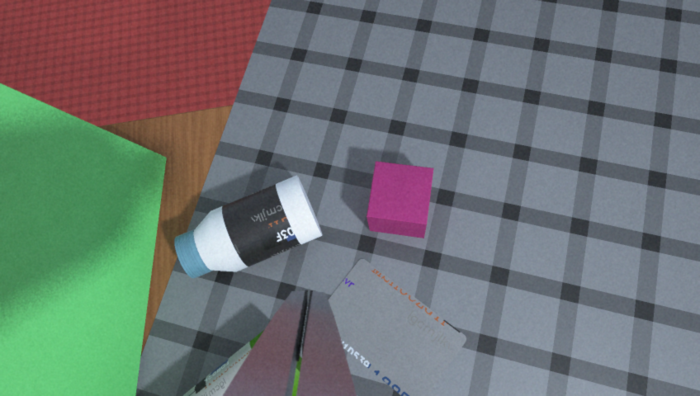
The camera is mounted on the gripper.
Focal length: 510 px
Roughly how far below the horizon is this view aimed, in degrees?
71
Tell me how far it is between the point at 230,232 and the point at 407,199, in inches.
4.4
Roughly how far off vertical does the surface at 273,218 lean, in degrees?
74
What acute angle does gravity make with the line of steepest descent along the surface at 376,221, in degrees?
1
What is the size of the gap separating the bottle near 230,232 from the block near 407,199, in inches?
1.2
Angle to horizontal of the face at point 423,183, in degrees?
0
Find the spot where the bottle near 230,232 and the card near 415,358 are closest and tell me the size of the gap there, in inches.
1.2
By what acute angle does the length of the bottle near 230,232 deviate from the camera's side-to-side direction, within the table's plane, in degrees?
22
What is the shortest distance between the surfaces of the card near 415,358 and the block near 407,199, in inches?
0.8
